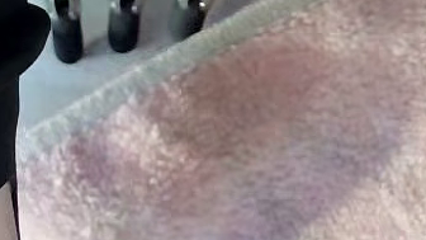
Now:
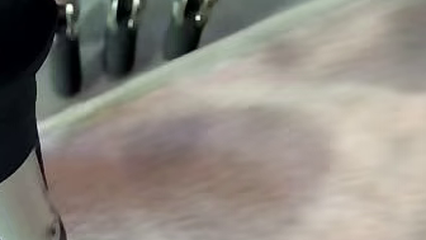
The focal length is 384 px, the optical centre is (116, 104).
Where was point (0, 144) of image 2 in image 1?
on the gripper
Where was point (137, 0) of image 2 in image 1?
on the gripper
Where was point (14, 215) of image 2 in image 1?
on the gripper
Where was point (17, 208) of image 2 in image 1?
on the gripper
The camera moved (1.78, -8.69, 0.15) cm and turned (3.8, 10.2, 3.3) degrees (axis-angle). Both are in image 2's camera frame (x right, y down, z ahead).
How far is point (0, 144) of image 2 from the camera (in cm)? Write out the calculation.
In image 1: it moves with the camera, so can't triangulate
Depth by eye: about 7.0 cm
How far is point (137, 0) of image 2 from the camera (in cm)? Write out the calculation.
In image 1: it moves with the camera, so can't triangulate
Depth by eye: about 14.3 cm
